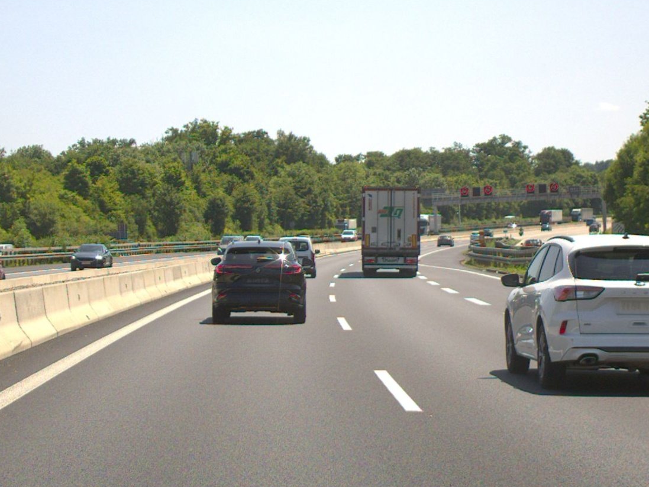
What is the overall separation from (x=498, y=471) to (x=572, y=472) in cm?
50

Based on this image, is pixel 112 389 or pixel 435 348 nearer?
pixel 112 389

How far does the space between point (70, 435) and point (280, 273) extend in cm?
2168

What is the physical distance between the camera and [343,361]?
1020 inches

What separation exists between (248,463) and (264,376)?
9169 mm

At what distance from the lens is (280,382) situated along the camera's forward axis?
22056 millimetres

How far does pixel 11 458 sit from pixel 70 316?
1897 centimetres

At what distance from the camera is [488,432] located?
16568 millimetres

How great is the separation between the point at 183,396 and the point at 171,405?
0.93 meters

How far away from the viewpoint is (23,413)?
18.0 meters

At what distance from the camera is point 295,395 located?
20.3 meters

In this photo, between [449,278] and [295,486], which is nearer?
[295,486]

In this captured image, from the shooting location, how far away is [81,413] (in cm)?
1798

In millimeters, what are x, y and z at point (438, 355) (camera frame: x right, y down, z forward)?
(1555, 1517, 27729)

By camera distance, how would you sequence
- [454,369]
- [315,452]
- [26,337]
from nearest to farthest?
[315,452] → [454,369] → [26,337]

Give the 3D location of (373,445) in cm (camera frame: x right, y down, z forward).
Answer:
(37, 153, 1547)

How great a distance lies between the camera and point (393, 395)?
801 inches

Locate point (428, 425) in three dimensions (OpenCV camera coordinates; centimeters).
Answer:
(88, 154, 1722)

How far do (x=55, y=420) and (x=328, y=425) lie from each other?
7.73 ft

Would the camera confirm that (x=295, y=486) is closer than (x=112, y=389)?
Yes

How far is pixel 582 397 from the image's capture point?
20.0m

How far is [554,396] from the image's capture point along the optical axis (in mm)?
20322

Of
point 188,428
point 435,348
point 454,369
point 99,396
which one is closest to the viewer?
point 188,428
